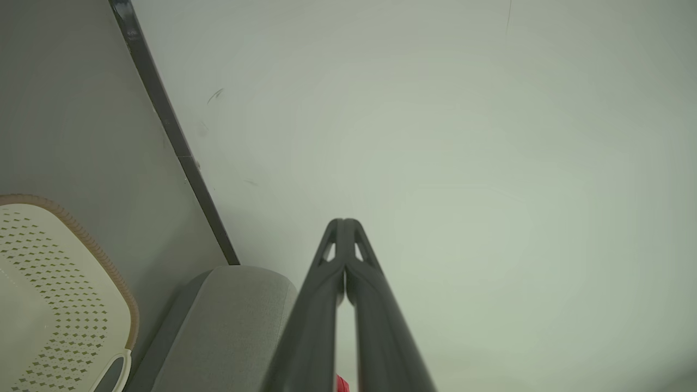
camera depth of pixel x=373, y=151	77.1 centimeters
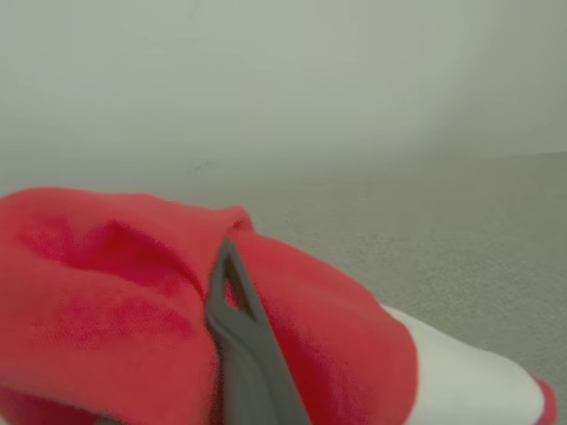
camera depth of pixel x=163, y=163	75.1 centimeters
